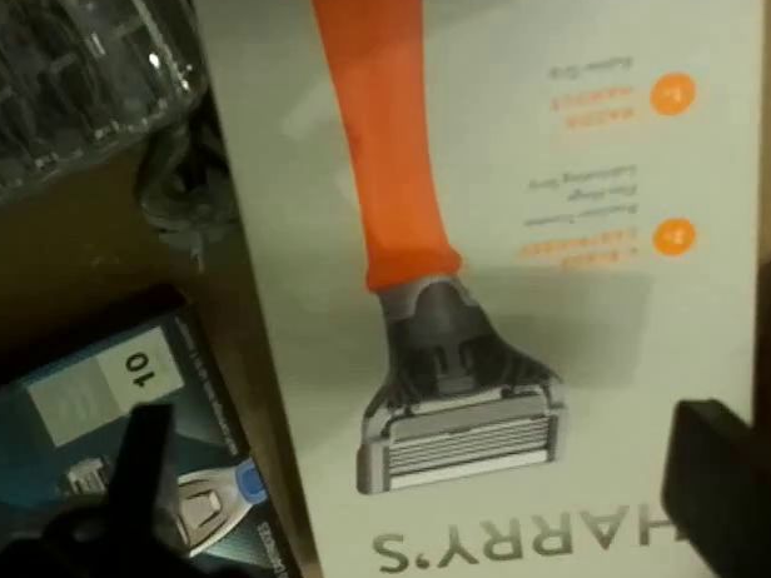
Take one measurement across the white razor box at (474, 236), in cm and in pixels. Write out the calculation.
True size ≈ 11.2 cm
Endpoints: (251, 258), (758, 209)
Apparent size = √((758 − 251)² + (258 − 209)²) = 509 px
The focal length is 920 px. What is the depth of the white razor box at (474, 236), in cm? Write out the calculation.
Depth = focal length × true size ÷ apparent size = 920 × 11.2 ÷ 509 = 20.2 cm
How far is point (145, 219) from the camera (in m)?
0.242
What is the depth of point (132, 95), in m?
0.214
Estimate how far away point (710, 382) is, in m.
0.219
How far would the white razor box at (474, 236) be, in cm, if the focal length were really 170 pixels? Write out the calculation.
Depth = focal length × true size ÷ apparent size = 170 × 11.2 ÷ 509 = 3.7 cm
